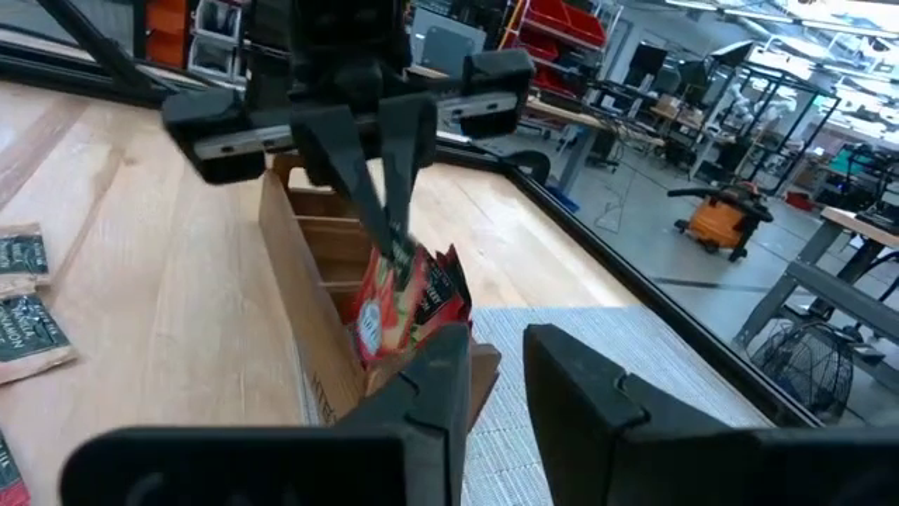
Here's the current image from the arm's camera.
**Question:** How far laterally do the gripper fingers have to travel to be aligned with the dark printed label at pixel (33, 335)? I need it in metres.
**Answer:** Left by 0.214 metres.

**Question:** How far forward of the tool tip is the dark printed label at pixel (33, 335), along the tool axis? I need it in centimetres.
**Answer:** Approximately 9.5 centimetres.

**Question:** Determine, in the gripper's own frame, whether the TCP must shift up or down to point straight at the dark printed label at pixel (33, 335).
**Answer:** Down.

